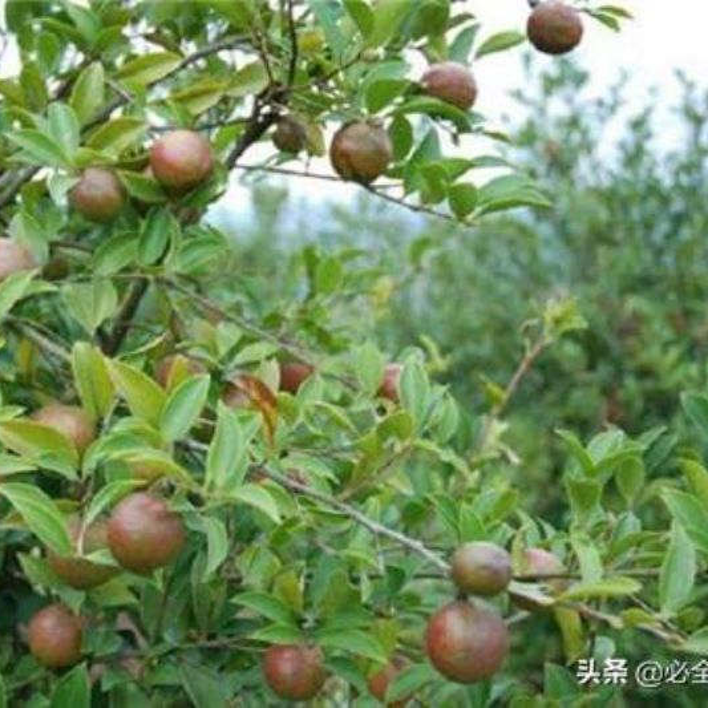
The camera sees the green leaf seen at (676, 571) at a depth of 107 centimeters.
